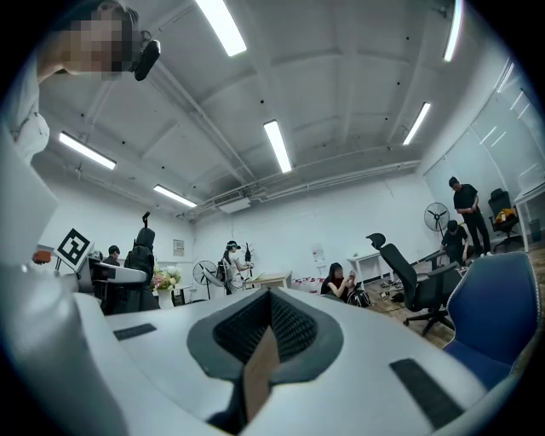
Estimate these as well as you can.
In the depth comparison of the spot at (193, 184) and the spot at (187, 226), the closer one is the spot at (193, 184).
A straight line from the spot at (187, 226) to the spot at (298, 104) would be 4.65 m long.
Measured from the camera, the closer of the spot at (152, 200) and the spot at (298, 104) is the spot at (298, 104).
